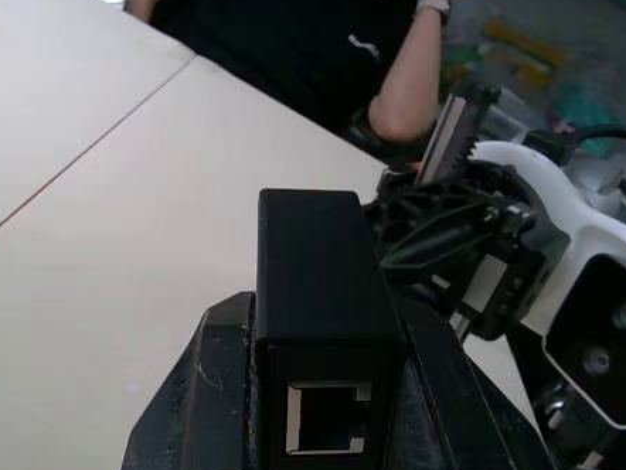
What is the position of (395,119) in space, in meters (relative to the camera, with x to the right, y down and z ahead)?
(0.131, -0.186, 0.931)

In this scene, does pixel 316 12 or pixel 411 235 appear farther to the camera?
pixel 316 12

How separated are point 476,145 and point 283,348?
141 millimetres

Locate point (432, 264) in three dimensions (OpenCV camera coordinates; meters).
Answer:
(0.032, 0.008, 0.157)

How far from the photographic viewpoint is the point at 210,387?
64 millimetres

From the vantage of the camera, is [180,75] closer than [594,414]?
No

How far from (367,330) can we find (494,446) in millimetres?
20

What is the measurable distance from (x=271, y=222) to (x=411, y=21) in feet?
3.014

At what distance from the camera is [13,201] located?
0.298 meters

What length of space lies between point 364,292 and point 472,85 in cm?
10.5

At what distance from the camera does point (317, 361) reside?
7.2 centimetres

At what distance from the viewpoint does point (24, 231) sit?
0.941 ft

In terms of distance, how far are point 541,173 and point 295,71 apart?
764 millimetres

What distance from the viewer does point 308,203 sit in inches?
4.10

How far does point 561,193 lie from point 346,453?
0.129m

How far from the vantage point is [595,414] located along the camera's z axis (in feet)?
0.587

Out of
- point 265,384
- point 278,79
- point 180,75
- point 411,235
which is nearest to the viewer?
point 265,384

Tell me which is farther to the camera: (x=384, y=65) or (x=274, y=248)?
(x=384, y=65)

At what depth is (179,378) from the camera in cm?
7.0

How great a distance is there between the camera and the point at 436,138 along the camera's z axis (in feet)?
0.570

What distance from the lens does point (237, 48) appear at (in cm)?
87.5

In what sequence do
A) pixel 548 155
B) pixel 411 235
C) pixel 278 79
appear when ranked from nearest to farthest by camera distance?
1. pixel 411 235
2. pixel 548 155
3. pixel 278 79

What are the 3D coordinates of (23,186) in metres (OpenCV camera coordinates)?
(-0.168, -0.029, 0.311)
